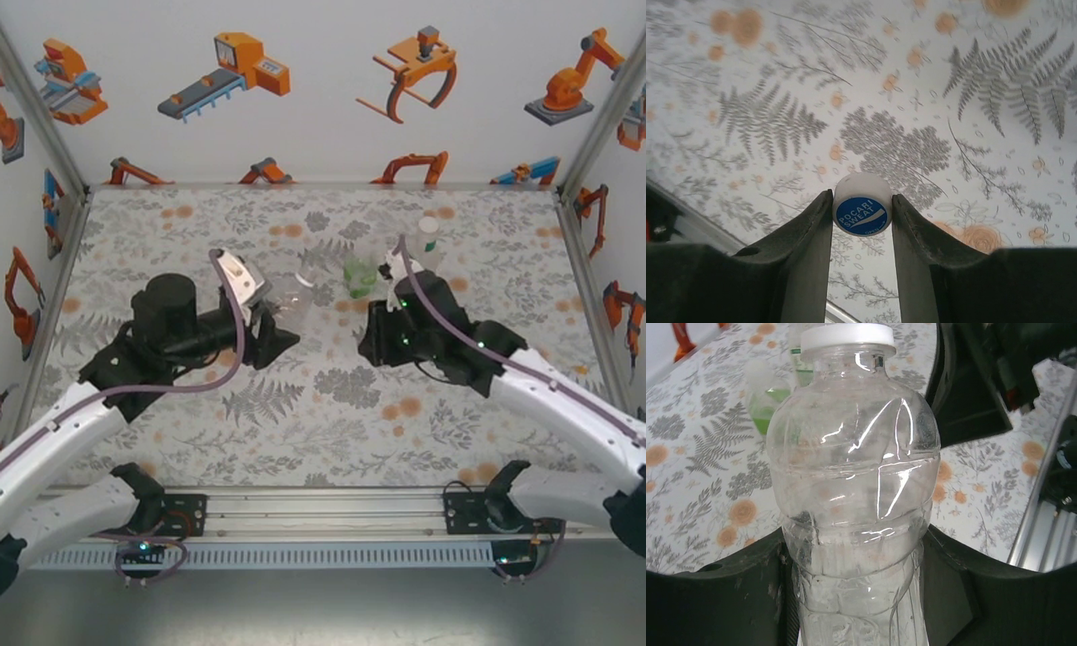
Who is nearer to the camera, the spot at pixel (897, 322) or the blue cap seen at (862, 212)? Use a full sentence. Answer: In this photo, of the spot at pixel (897, 322) and the blue cap seen at (862, 212), the one closer to the camera is the blue cap seen at (862, 212).
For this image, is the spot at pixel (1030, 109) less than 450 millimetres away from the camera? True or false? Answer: True.
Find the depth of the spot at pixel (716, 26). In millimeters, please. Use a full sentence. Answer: The camera is separated from the spot at pixel (716, 26) by 376 millimetres.
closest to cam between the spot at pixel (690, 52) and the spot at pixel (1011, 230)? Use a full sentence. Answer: Of the spot at pixel (690, 52) and the spot at pixel (1011, 230), the camera is closer to the spot at pixel (1011, 230).
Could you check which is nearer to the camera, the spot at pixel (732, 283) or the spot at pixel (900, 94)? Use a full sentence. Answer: In this photo, of the spot at pixel (732, 283) and the spot at pixel (900, 94), the one closer to the camera is the spot at pixel (732, 283).
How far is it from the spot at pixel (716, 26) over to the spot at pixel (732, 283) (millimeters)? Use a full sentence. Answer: A straight line from the spot at pixel (716, 26) to the spot at pixel (732, 283) would be 418 millimetres long.
